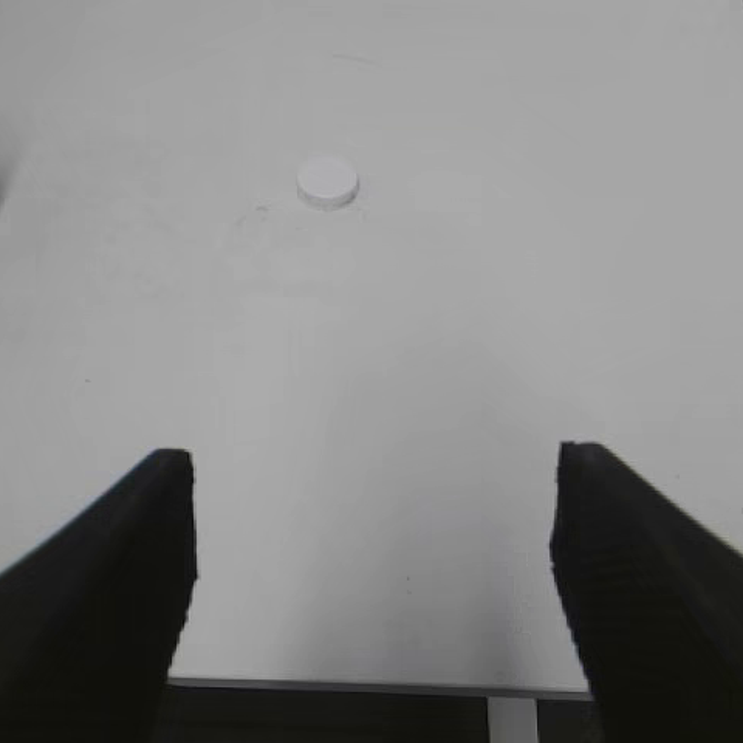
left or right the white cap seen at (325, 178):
left
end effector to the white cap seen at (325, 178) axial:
37 centimeters
